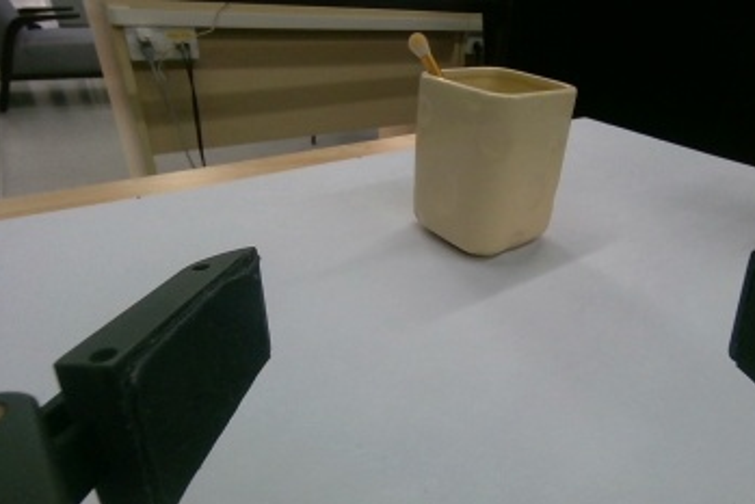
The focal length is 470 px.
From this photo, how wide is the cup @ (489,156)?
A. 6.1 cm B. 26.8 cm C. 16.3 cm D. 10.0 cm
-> D
